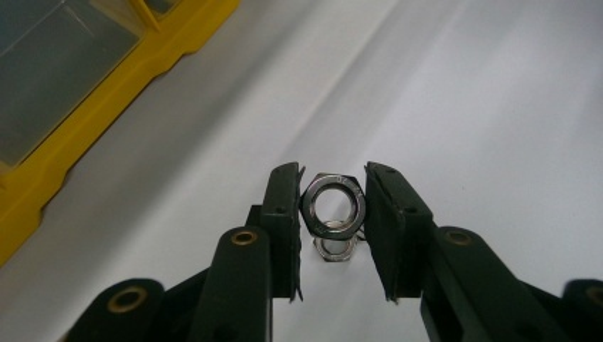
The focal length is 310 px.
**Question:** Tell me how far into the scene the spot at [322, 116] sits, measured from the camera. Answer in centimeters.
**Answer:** 19.3 cm.

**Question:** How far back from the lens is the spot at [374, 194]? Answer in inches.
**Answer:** 3.4 in.

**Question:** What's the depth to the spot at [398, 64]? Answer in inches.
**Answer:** 8.0 in.

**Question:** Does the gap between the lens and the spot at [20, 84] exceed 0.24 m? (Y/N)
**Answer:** N.

